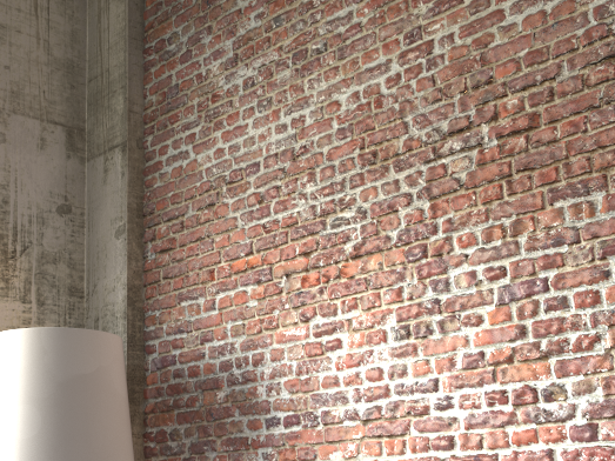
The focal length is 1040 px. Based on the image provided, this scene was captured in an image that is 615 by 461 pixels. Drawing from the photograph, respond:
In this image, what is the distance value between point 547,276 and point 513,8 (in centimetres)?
98

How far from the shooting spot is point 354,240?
4219 millimetres

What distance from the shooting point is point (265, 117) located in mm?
4740

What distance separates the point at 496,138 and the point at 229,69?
64.2 inches

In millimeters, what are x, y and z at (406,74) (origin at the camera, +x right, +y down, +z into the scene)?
(373, -592, 4165)

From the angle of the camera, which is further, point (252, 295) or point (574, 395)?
point (252, 295)

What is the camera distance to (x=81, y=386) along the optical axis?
165 inches

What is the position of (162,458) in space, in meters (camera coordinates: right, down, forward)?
(-0.69, 1.08, 4.86)

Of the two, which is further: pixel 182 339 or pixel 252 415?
pixel 182 339

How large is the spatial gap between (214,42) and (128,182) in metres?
0.81

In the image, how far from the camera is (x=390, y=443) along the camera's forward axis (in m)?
3.89

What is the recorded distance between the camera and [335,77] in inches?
176

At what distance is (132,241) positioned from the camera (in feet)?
17.0

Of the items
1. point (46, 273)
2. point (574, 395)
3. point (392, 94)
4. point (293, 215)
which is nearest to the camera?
point (574, 395)

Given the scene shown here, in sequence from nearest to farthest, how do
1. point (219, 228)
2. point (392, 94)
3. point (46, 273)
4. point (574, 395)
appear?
point (574, 395), point (392, 94), point (219, 228), point (46, 273)

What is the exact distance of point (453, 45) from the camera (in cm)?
404

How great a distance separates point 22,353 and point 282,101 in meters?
1.58

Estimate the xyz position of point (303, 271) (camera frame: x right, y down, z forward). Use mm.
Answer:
(-16, 170, 4376)

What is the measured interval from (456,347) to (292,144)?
128 cm

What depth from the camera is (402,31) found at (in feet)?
13.9

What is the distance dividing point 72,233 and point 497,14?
253cm

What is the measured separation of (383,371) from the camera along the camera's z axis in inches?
157
